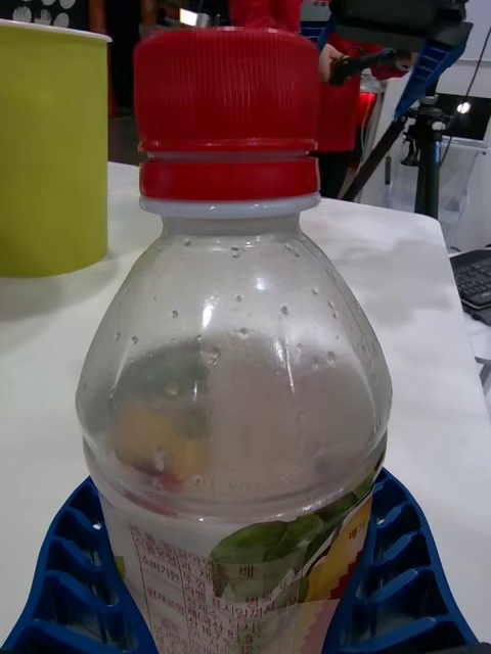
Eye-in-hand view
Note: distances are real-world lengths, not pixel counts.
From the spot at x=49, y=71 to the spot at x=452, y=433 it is forty-four centimetres.
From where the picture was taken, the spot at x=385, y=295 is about forty-eight centimetres away.
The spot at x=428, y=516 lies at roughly twenty-four centimetres from the camera.
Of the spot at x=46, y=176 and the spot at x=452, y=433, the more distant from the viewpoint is the spot at x=46, y=176.
